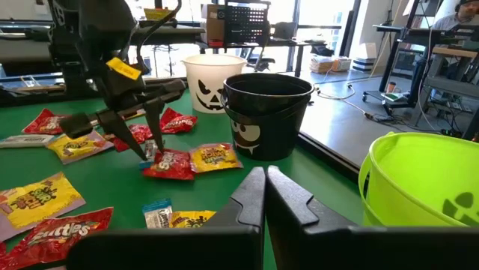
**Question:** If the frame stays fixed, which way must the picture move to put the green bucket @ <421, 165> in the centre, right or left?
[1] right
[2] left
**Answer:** 2

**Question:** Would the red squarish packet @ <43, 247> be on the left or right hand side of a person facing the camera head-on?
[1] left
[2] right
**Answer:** 2

